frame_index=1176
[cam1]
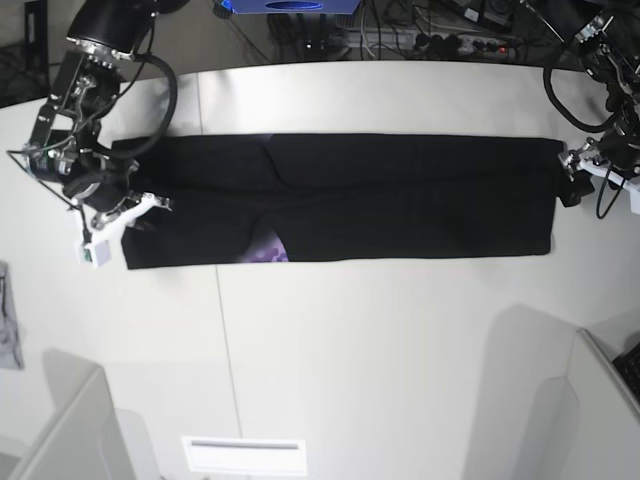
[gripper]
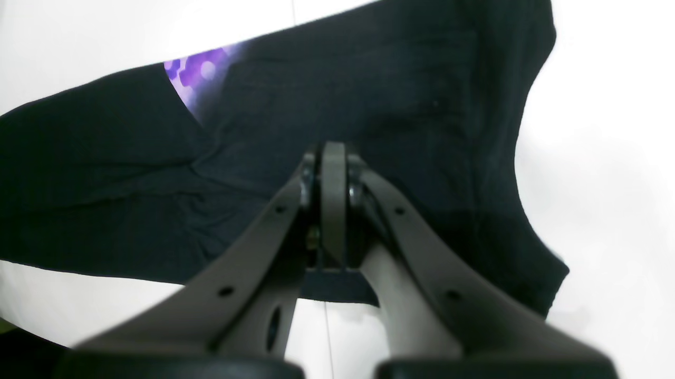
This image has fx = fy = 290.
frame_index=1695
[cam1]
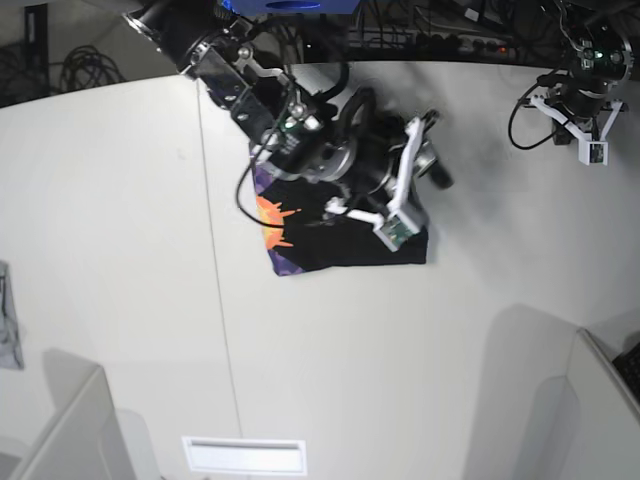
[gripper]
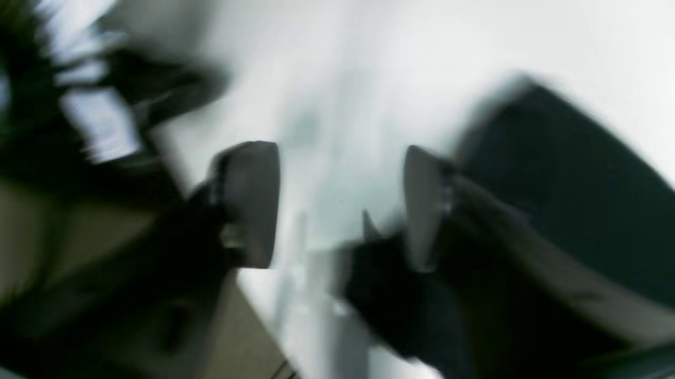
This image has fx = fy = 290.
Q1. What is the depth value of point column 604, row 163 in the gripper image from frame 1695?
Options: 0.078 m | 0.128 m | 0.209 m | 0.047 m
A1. 0.209 m

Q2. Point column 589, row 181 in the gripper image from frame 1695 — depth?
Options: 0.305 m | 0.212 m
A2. 0.212 m

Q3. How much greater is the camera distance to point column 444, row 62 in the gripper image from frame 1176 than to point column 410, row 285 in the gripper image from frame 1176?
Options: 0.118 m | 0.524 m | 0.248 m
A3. 0.118 m

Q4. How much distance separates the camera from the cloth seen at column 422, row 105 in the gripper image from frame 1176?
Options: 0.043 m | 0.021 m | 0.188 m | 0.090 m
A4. 0.188 m

